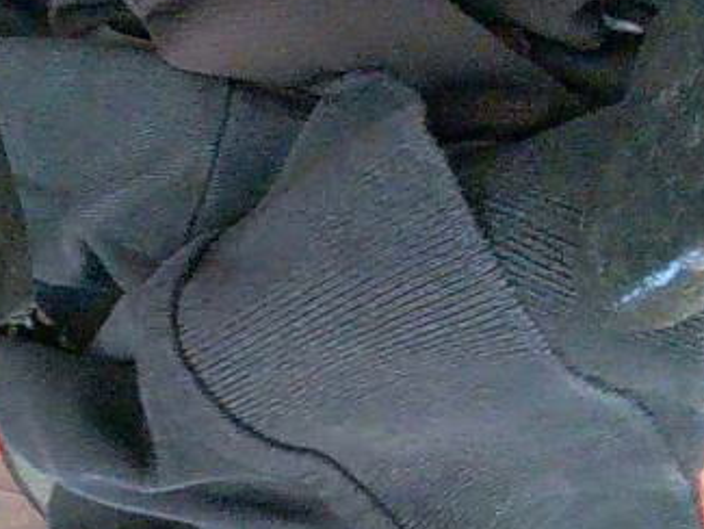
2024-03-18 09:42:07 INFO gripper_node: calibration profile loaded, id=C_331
### If you measured from the camera, would the spot at pixel (572, 189) or the garment at (399, 432) be closer?
Going with the spot at pixel (572, 189).

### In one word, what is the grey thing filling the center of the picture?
Fabric

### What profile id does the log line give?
The log line gives the profile id C_331.

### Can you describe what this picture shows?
It shows a close-up of a crumpled pile of dark grey and brownish fabric, with ribbed lines and seams on some of it.

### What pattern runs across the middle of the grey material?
Thin, dark parallel lines

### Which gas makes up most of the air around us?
Nitrogen

